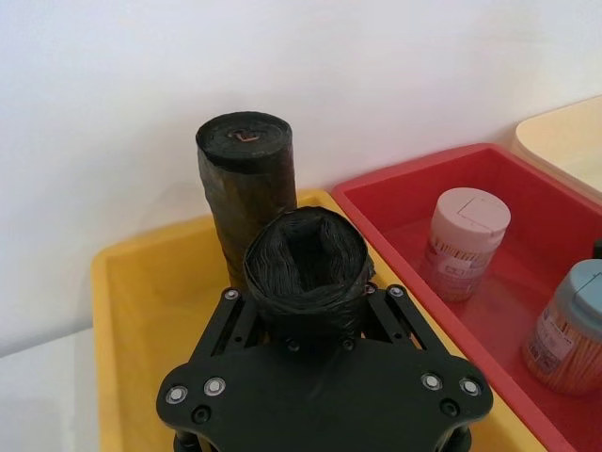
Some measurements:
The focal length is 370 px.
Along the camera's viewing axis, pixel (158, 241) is 27.4 cm out.
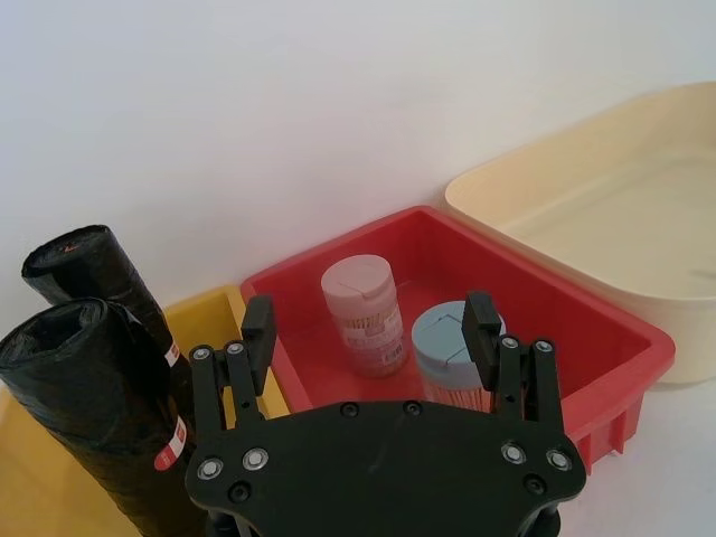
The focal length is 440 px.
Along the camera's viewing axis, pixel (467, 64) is 40.0 cm out.
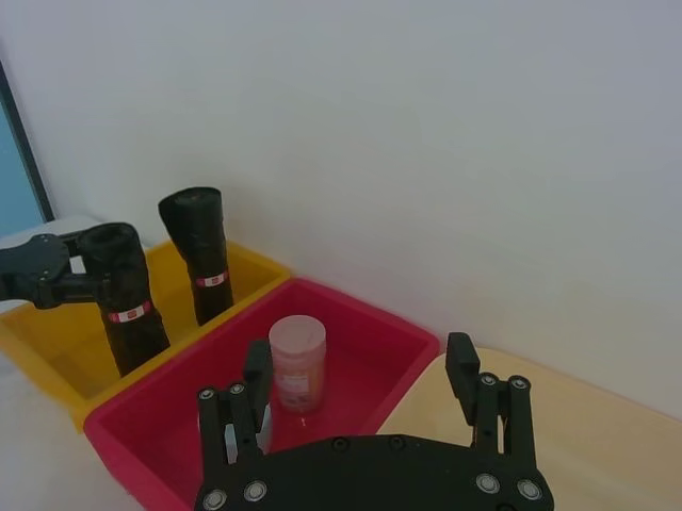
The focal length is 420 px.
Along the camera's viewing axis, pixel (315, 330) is 36.3 cm out.
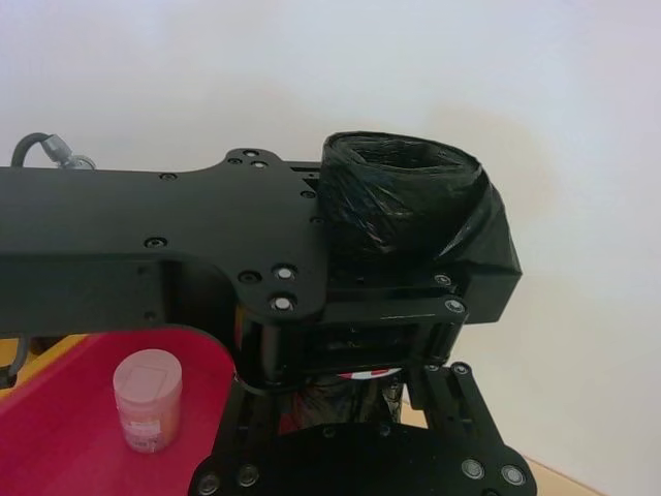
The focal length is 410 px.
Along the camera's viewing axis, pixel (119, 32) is 29.1 cm out.
